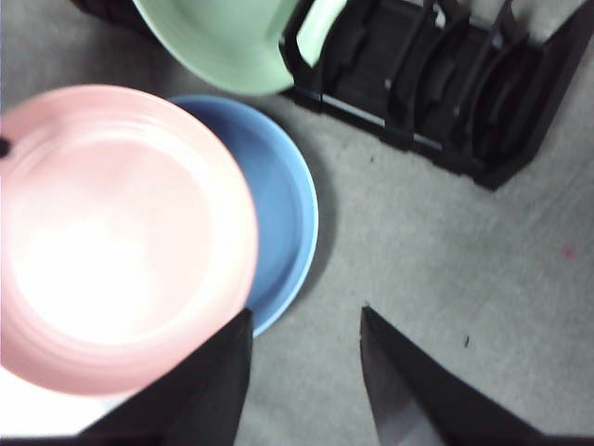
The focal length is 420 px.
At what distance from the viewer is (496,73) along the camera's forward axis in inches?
12.27

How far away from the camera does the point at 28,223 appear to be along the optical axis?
11.22 inches

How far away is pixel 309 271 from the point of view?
329 mm

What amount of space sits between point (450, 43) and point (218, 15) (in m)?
0.176

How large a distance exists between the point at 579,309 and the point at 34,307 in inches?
14.93

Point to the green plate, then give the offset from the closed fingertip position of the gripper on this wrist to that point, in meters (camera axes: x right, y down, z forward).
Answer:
(223, 42), offset (-0.059, -0.158, 0.177)

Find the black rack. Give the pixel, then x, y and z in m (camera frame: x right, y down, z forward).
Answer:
[436,84], at (0.103, -0.107, 0.327)

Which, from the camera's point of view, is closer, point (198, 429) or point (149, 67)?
point (198, 429)

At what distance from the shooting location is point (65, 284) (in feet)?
0.929

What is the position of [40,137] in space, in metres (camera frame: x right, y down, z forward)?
(-0.173, -0.056, 0.276)

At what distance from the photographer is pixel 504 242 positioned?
0.314 m

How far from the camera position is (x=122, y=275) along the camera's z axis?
0.936ft

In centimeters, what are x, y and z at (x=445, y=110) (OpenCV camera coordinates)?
(11.0, -8.6, 32.5)

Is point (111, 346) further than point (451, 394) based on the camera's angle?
Yes

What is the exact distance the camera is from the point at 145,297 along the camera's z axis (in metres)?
0.285

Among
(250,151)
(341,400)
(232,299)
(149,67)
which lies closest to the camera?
(232,299)

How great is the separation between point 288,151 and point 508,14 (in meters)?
0.184

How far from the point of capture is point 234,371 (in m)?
0.099

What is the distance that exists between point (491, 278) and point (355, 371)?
122mm
